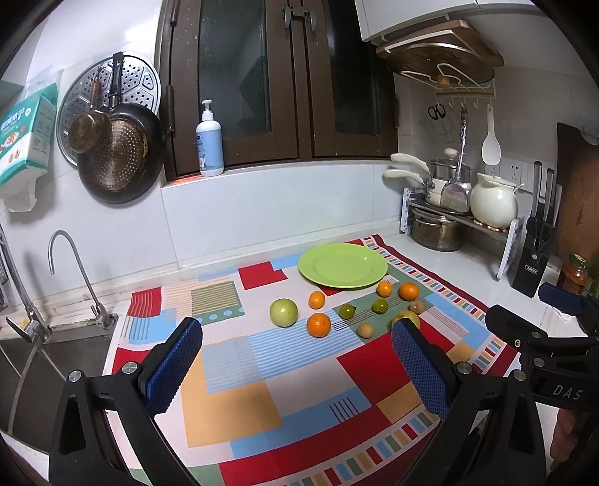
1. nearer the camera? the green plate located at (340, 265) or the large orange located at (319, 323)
The large orange
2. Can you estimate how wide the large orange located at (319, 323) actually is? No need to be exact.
4cm
